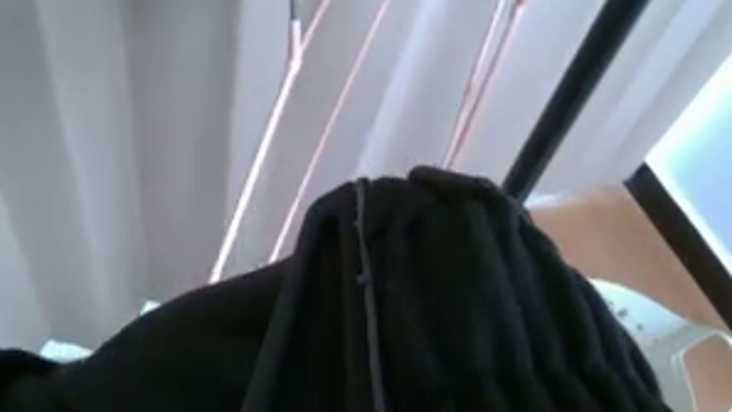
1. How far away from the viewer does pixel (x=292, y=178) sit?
124.7 cm
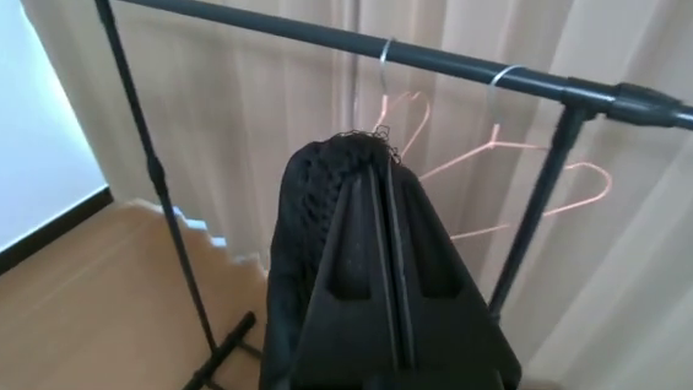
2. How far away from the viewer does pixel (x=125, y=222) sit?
193.5 cm
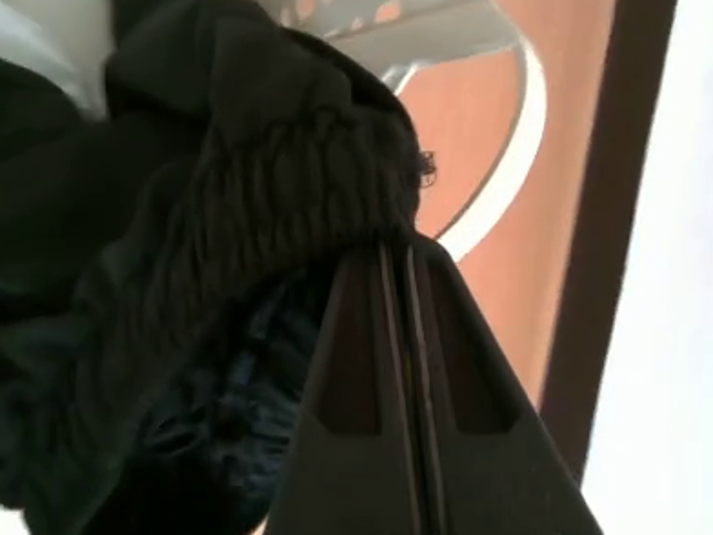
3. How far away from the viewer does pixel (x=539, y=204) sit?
72.3 cm
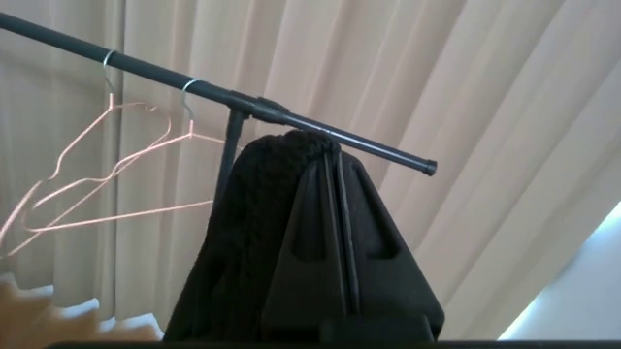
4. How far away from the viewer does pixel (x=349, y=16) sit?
76.6 cm
